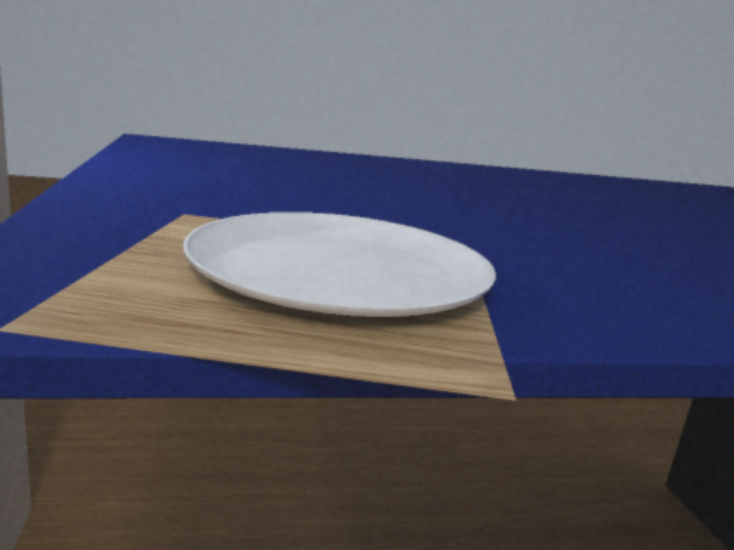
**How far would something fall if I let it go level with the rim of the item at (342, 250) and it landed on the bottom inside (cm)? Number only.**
1.6

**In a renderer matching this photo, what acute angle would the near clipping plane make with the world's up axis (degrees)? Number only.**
18

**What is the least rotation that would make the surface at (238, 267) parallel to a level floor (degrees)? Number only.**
0

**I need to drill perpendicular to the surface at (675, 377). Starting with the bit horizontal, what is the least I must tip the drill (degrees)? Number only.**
0

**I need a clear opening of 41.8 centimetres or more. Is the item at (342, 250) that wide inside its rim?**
no

